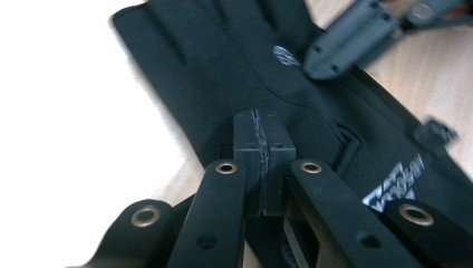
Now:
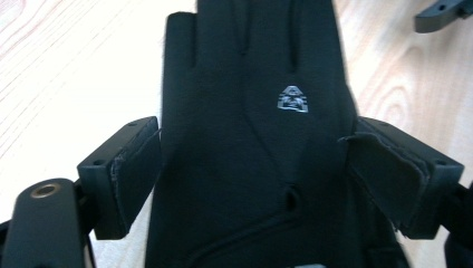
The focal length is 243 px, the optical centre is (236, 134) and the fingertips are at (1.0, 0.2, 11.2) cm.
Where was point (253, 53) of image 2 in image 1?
[234, 25]
